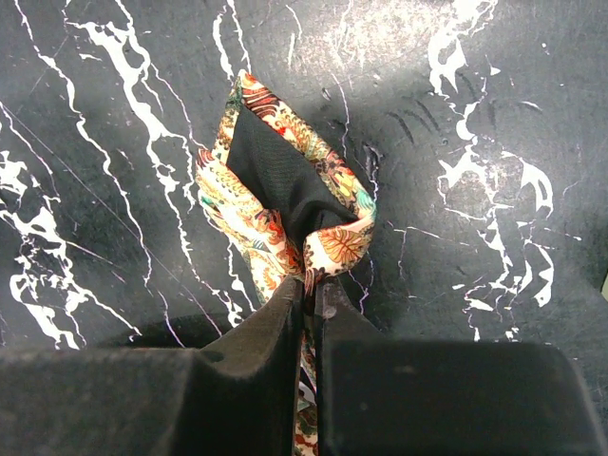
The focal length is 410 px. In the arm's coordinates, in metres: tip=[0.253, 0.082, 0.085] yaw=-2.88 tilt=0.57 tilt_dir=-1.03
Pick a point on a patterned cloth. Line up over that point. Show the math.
Patterned cloth: pixel (330, 254)
Where the gripper would land: (339, 220)
Gap right in the image ≈ 0.009 m, ignoring height (the point only appears left of the landing spot because of the viewpoint)
Gap up in the image ≈ 0.016 m, ignoring height (the point only appears below the landing spot because of the viewpoint)
Image right, in the arm's axes = (cos(yaw), sin(yaw)) = (cos(-2.88), sin(-2.88)) = (-0.966, -0.259)
Image up, in the arm's axes = (-sin(yaw), cos(yaw)) = (0.259, -0.966)
Move = gap right · image right + gap up · image up = 0.009 · (-0.966, -0.259) + 0.016 · (0.259, -0.966) = (-0.005, -0.018) m
Goal = tip + move = (0.253, 0.082) + (-0.005, -0.018) = (0.248, 0.064) m
Distance to move = √((-0.005)² + (-0.018)²) = 0.019 m
Lined up to begin with (within 0.02 m)? 0.019 < 0.02, so yes
